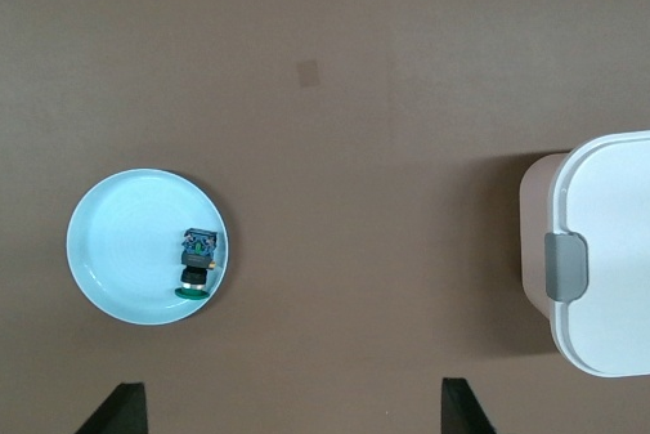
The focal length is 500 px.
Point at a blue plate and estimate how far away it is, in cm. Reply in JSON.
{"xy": [125, 246], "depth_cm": 59.0}
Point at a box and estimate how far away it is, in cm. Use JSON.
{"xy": [646, 259], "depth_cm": 46.6}
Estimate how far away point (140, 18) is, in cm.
56.5
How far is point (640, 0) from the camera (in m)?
0.590
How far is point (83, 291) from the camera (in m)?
0.576
